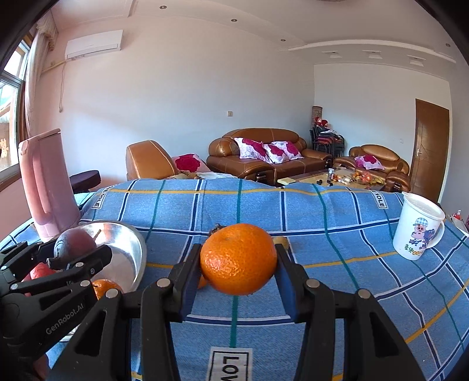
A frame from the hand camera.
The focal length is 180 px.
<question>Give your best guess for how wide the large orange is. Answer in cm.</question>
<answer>4.3</answer>
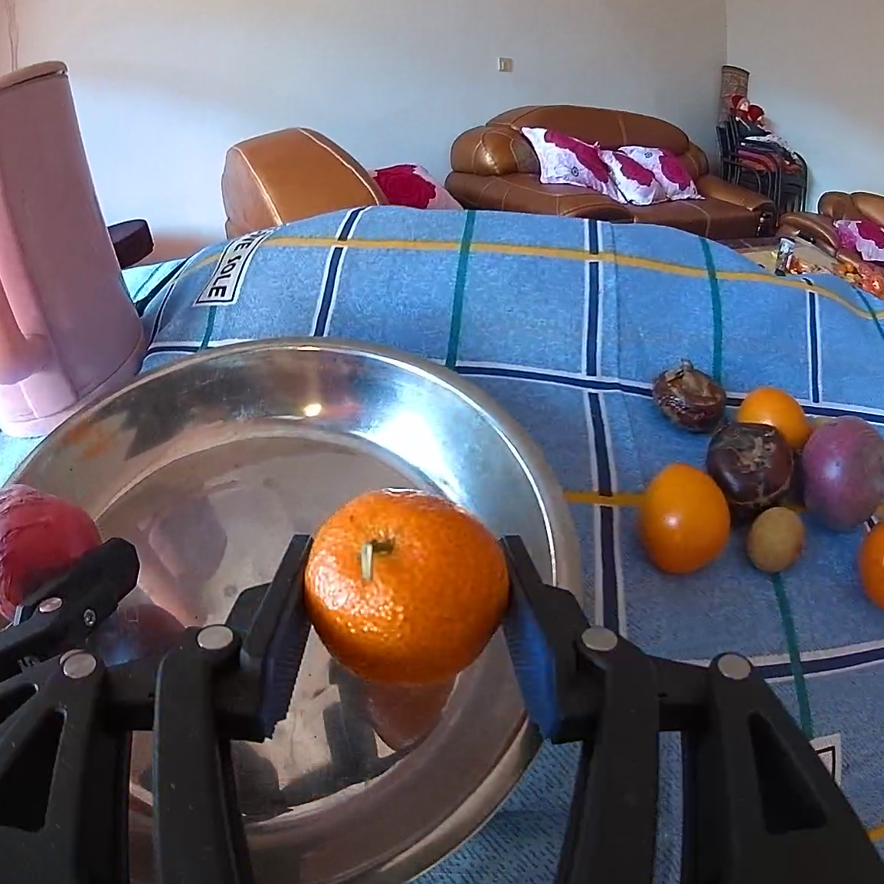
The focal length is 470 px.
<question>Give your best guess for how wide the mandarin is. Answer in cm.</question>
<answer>4.3</answer>
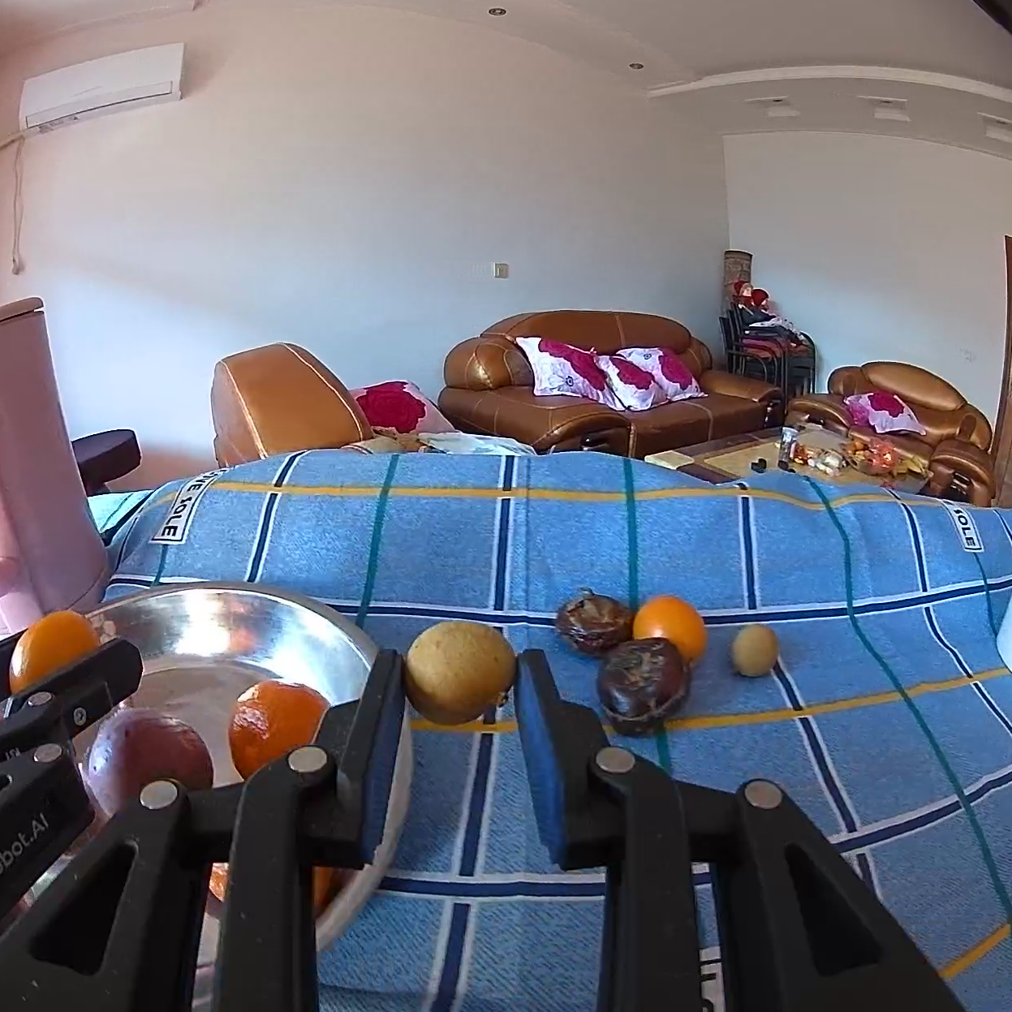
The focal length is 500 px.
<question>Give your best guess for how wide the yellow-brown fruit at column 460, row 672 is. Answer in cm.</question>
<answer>2.6</answer>
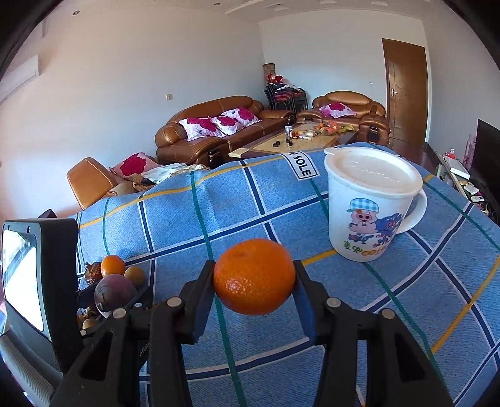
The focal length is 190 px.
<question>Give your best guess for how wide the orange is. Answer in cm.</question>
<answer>4.3</answer>
